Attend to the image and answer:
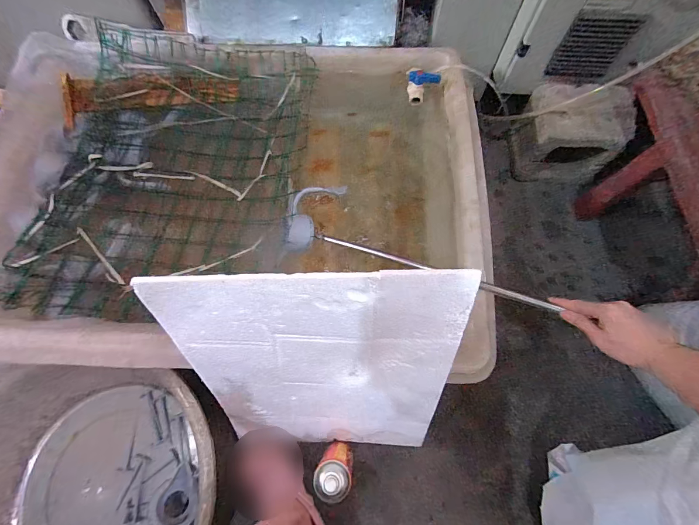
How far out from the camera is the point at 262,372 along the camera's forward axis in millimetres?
535

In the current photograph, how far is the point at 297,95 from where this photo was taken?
0.810 meters

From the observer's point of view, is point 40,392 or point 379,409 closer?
point 379,409

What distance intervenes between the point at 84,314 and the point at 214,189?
0.358 metres

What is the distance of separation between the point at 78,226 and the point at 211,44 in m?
0.536

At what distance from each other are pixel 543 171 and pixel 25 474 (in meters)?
1.442

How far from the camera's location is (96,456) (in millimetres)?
736

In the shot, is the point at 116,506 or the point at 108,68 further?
the point at 108,68

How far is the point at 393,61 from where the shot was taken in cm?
81.3

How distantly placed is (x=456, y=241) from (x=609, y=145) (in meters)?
0.508

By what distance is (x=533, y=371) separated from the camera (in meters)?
0.774

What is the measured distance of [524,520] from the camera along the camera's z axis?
679mm

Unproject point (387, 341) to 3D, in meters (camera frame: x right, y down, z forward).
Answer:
(0.054, 0.113, 0.464)

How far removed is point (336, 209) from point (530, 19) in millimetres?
632

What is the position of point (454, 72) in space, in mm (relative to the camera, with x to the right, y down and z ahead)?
(255, -459, 789)

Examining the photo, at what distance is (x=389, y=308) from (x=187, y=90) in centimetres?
79.8

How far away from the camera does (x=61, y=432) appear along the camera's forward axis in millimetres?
746

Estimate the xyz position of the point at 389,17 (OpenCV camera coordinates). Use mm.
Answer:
(100, -609, 810)

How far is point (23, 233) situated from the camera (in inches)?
27.17

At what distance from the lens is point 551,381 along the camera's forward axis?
742mm

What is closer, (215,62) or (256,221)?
(256,221)

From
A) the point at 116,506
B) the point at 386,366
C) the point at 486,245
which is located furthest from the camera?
the point at 116,506

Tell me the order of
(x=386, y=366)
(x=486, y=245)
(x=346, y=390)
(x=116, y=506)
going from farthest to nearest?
(x=116, y=506)
(x=486, y=245)
(x=346, y=390)
(x=386, y=366)
